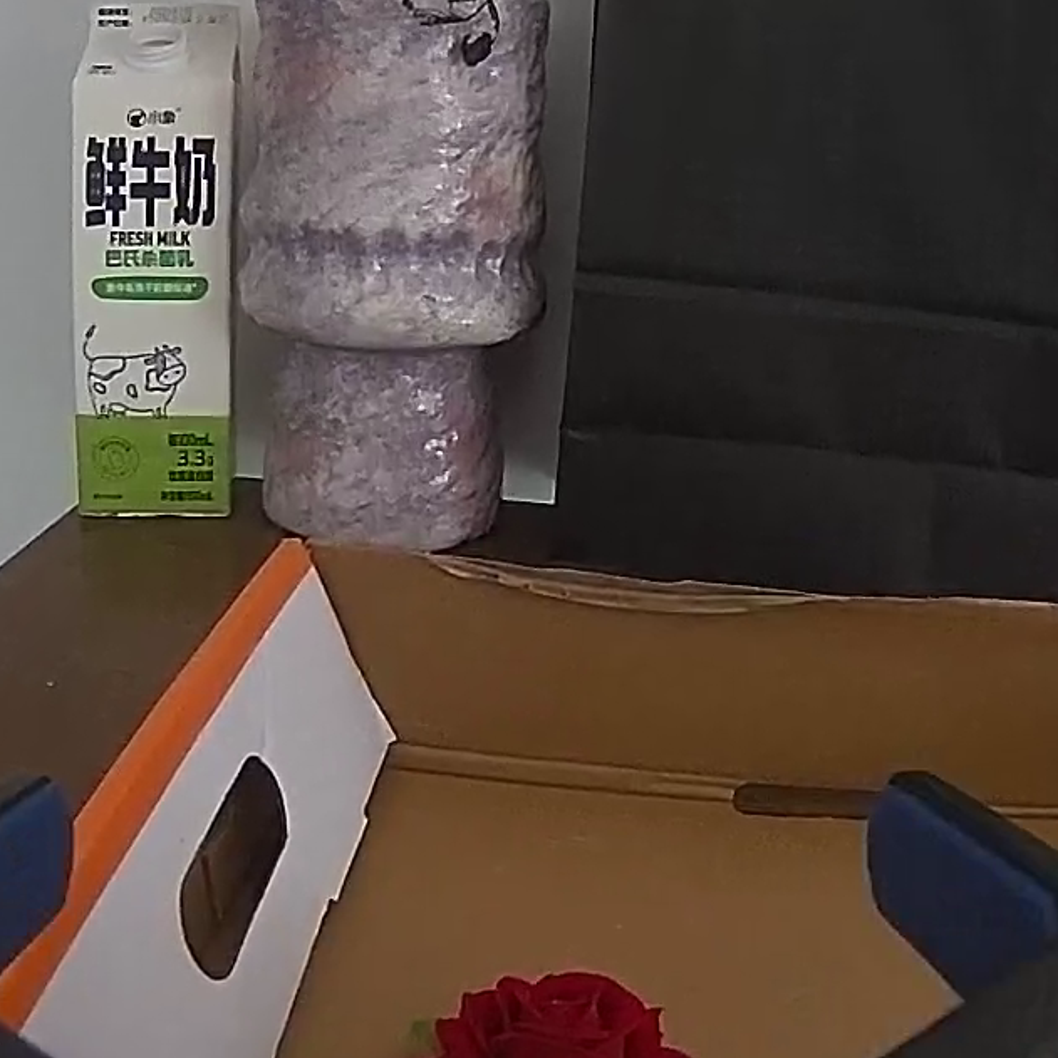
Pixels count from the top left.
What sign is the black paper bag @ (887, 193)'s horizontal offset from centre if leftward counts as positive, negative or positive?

negative

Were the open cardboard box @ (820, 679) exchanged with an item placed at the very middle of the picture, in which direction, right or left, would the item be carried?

right

